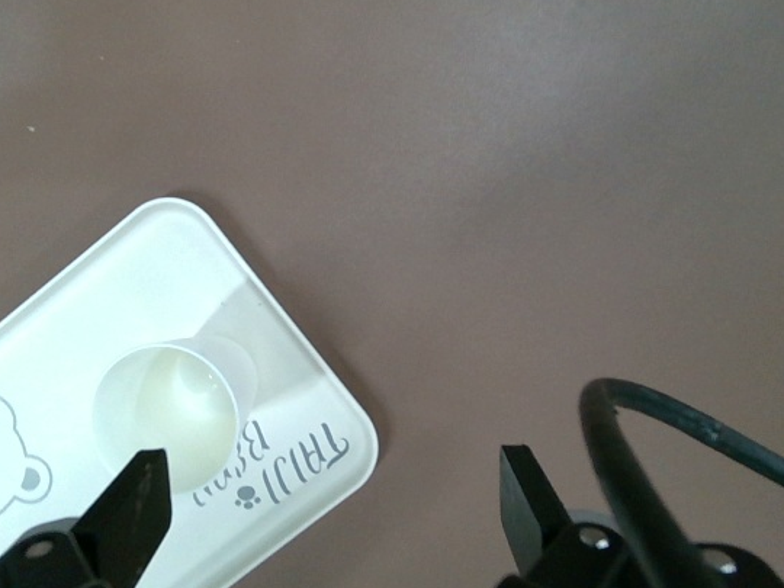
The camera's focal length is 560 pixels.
Q1. How far sideways must you move the gripper to be aligned with the white IKEA cup located at (179, 397)? Use mm.
A1. left 108

Q2. How far sideways must you move the gripper to be aligned with the tray located at (0, 458)? Use mm.
A2. left 230

Q3. From the fingertips, how far forward (along the gripper axis) is the white IKEA cup located at (179, 397)? Use mm. Leave out the unit.
A3. 186

Q4. What is the distance between the camera and the tray located at (0, 458)? Use mm. Leave out the unit.
A4. 364

